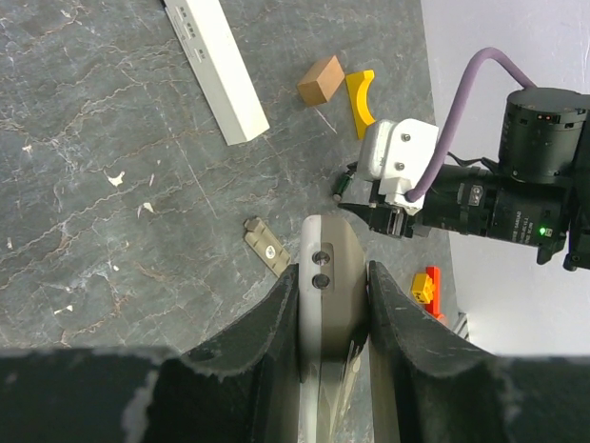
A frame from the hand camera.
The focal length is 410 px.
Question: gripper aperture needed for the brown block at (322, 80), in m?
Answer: 0.03

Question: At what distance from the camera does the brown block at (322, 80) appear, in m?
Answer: 0.39

